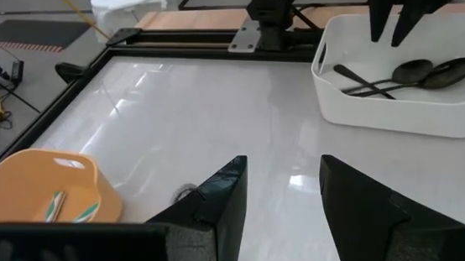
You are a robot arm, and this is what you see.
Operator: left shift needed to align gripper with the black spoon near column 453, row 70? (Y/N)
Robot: N
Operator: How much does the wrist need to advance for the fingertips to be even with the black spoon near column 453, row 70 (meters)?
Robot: Still 0.26 meters.
